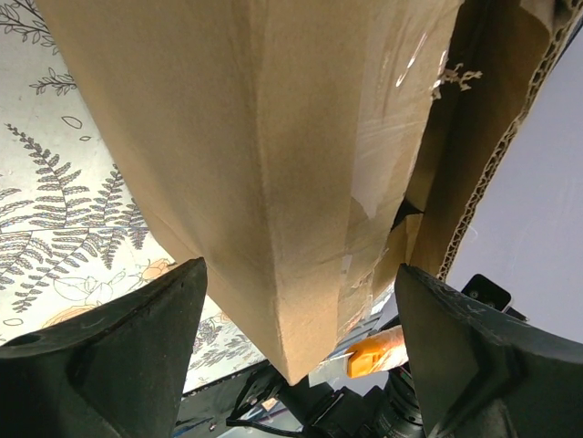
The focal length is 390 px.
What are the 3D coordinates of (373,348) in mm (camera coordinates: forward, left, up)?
(224, -48, -75)

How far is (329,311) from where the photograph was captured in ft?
0.51

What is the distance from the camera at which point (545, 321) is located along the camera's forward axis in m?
0.64

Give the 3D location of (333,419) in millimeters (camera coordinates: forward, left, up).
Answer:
(473, -52, -245)

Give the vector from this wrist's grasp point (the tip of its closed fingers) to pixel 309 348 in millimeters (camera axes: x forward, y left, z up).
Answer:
(17, -3, -35)

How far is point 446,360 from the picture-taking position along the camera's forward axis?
0.302 ft

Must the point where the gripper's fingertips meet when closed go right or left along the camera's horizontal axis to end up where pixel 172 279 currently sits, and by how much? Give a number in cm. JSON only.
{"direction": "left", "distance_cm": 4.1}

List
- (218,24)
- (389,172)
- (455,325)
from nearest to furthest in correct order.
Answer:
(218,24) → (455,325) → (389,172)

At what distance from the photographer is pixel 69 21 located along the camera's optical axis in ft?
0.41

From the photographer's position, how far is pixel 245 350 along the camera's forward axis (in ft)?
1.39

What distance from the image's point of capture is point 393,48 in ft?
0.27

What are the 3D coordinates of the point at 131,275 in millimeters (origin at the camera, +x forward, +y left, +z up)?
(241, 97, -34)

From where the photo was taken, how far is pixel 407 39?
0.08 m

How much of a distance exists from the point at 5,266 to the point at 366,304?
0.546 feet

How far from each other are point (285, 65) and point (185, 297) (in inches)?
3.02

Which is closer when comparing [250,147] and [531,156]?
[250,147]

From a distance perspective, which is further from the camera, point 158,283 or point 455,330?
point 158,283

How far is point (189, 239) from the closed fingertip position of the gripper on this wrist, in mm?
50

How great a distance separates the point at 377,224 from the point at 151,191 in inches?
3.76

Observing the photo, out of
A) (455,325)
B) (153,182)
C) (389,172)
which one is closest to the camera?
(455,325)

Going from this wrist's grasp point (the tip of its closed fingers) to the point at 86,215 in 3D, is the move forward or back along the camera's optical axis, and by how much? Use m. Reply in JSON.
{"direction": "forward", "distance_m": 0.047}

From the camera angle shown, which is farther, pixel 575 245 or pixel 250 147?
pixel 575 245

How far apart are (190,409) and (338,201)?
1.238 ft

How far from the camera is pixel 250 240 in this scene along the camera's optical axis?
0.359 feet

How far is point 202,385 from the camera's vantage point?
1.300 ft

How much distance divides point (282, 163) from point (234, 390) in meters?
0.43

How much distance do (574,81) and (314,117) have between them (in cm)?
75.3
